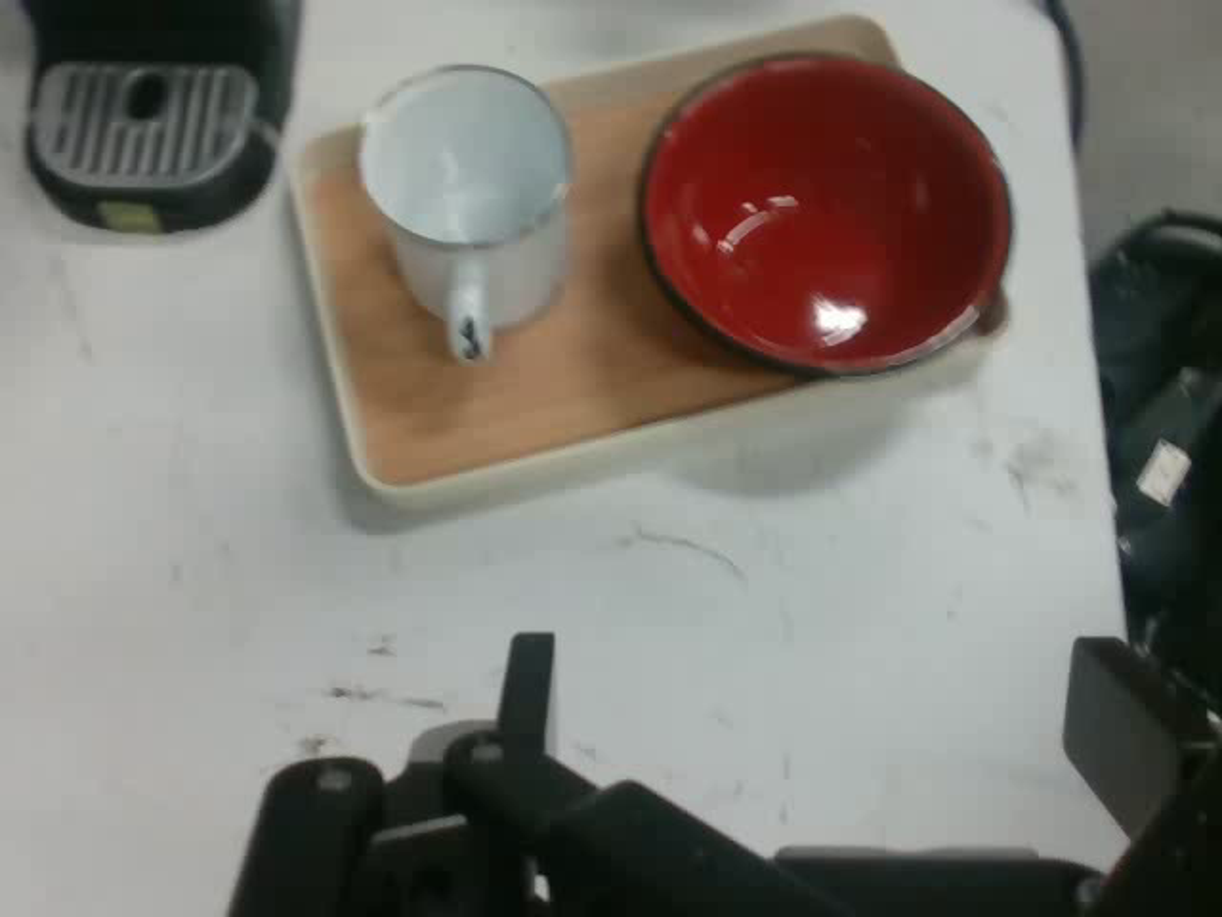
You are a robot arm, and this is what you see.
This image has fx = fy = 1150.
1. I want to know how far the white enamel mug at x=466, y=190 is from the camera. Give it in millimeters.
About 484 millimeters from the camera.
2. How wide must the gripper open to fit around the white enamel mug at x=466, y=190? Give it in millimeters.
76 millimeters
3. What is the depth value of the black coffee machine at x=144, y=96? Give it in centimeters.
53.8 centimeters from the camera.
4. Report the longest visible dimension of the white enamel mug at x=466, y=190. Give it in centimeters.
I'd put the white enamel mug at x=466, y=190 at 10.7 centimeters.
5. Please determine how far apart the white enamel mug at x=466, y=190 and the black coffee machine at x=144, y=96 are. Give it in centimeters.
Approximately 17.3 centimeters.
